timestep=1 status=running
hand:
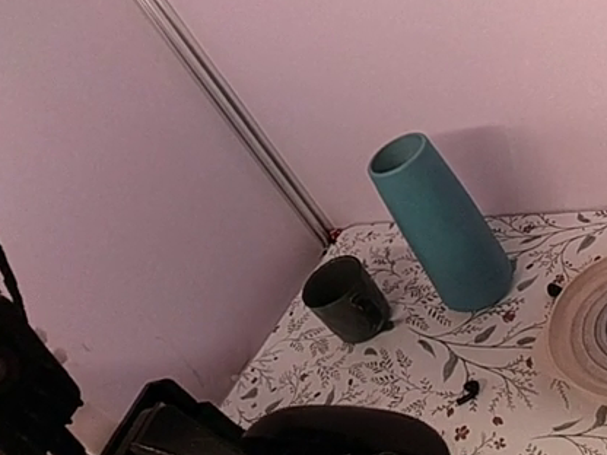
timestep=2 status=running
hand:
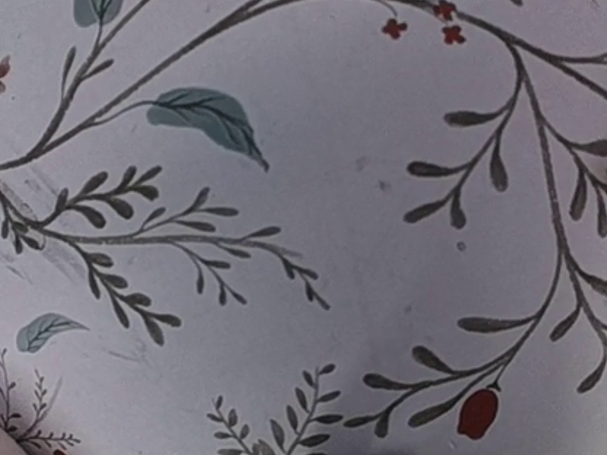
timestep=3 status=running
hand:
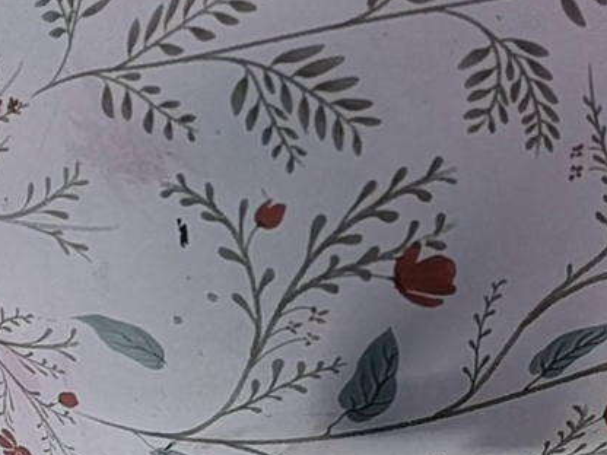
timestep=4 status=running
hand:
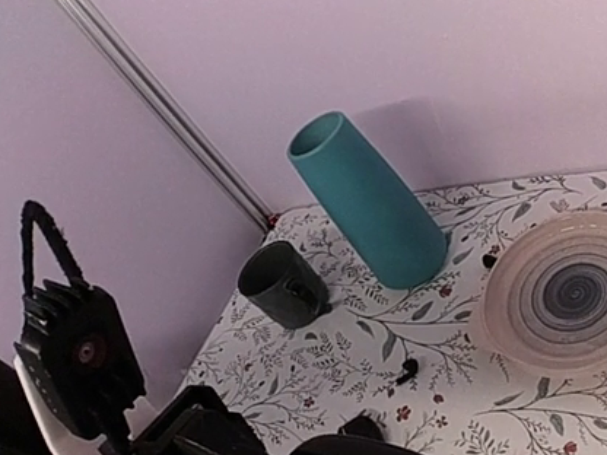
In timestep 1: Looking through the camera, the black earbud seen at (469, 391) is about 48 centimeters away.
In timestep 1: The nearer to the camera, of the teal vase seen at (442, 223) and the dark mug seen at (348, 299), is the teal vase.
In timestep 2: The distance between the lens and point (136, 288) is 10 centimeters.
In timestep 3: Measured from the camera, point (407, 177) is 9 centimeters away.
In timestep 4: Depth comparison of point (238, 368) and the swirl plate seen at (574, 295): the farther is point (238, 368).
